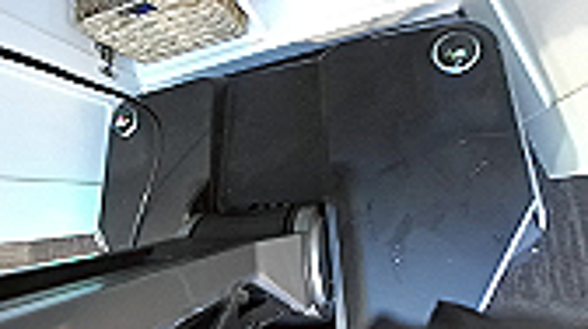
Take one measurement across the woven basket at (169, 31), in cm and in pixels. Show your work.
True size ~ 32.2 cm
Edge pixels: (85, 31), (243, 31)
Apparent size = 243 - 85 = 158 px
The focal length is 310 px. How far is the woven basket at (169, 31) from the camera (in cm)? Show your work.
Distance from the camera = focal length * true size / apparent size = 310 * 32.2 / 158 = 63.2 cm
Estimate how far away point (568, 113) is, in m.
0.41
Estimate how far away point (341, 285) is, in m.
0.35
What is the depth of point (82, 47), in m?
0.66
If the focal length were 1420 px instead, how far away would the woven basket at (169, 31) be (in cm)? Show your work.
Distance from the camera = focal length * true size / apparent size = 1420 * 32.2 / 158 = 289.4 cm
